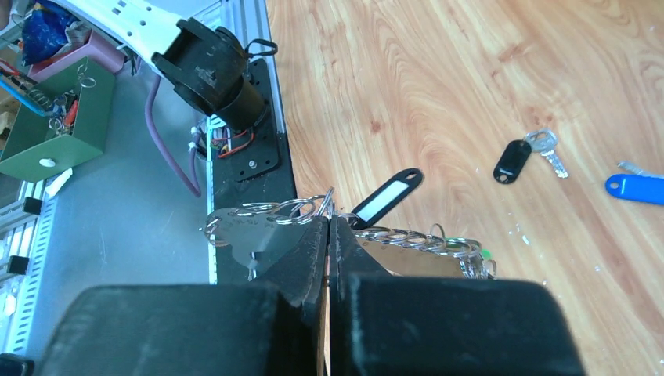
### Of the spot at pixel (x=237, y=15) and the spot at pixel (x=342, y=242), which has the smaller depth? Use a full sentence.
Comparing the spot at pixel (x=237, y=15) and the spot at pixel (x=342, y=242), the smaller distance from the camera belongs to the spot at pixel (x=342, y=242).

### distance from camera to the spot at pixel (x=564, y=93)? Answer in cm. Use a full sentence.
The z-distance from the camera to the spot at pixel (x=564, y=93) is 33.2cm.

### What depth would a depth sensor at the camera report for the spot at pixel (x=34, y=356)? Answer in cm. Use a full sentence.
The camera sees the spot at pixel (x=34, y=356) at a depth of 47.9cm.

